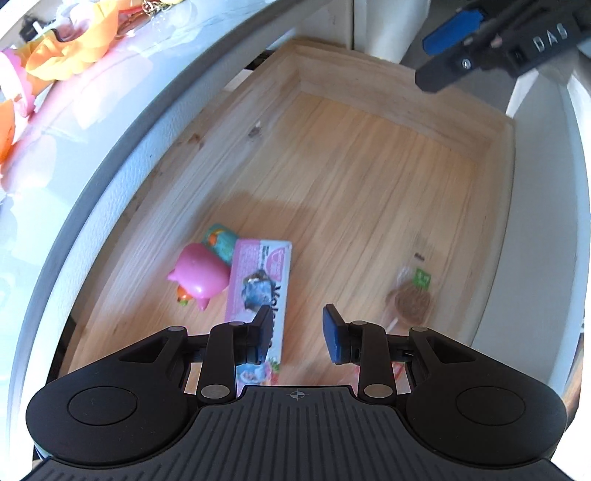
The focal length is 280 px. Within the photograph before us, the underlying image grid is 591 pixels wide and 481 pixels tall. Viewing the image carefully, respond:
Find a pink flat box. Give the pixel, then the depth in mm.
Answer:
(264, 281), 198 mm

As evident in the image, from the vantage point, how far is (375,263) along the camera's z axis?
21.3 centimetres

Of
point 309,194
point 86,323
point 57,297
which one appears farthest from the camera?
point 309,194

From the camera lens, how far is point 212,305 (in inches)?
8.51

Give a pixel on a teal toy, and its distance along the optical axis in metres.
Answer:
(221, 241), 0.215 metres

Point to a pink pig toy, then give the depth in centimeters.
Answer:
[197,276], 20.4 centimeters

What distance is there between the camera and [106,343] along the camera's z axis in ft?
0.639

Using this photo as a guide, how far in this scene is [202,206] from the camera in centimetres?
23.5

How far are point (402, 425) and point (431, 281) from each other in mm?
173

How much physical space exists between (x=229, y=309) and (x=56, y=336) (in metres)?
0.125

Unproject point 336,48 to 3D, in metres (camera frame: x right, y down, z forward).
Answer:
(0.046, -0.206, 0.219)

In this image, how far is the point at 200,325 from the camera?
0.216 meters

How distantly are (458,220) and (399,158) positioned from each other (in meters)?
0.078

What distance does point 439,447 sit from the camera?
4.3 cm

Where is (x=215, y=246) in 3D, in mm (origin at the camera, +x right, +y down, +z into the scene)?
(-57, -11, 214)

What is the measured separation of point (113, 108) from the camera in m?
0.095

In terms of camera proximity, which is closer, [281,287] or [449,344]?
[449,344]

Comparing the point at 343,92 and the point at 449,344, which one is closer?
the point at 449,344

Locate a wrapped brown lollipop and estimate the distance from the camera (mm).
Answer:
(410,302), 199 mm

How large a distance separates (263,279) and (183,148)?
0.115m

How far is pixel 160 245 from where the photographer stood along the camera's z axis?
8.39 inches

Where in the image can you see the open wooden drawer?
(369, 177)
